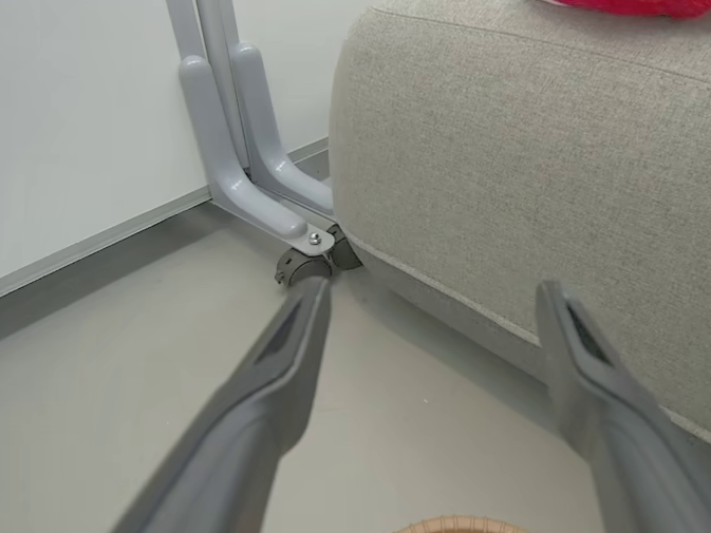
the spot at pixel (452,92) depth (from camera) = 36.2 centimeters
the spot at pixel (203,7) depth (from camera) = 59.7 centimeters
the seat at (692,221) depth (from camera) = 26.9 centimeters
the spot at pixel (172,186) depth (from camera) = 65.9 centimeters
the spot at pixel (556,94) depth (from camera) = 31.2 centimeters
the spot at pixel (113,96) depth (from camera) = 57.0 centimeters
